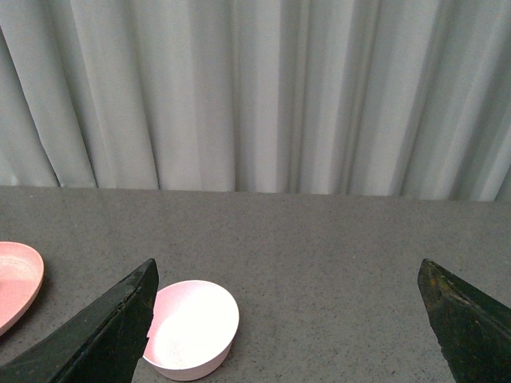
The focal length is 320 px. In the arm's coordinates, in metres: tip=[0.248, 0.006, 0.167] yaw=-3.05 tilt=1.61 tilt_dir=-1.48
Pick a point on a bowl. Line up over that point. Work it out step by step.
Bowl: pixel (192, 329)
Going straight down, the gripper lands: below the picture
Gap right in the picture ≈ -0.094 m
Gap up in the picture ≈ 0.200 m
Picture right, in the arm's axes = (cos(yaw), sin(yaw)) = (cos(-3.05), sin(-3.05)) = (-0.996, -0.091)
Picture up, in the arm's axes = (-sin(yaw), cos(yaw)) = (0.091, -0.996)
Move = gap right · picture right + gap up · picture up = -0.094 · (-0.996, -0.091) + 0.200 · (0.091, -0.996) = (0.112, -0.191) m
Goal = tip + move = (0.248, 0.006) + (0.112, -0.191) = (0.360, -0.185) m
Length of the move = √(0.112² + (-0.191)²) = 0.221 m
Lined up before the move (within 0.02 m)? 0.221 ≥ 0.02, so no
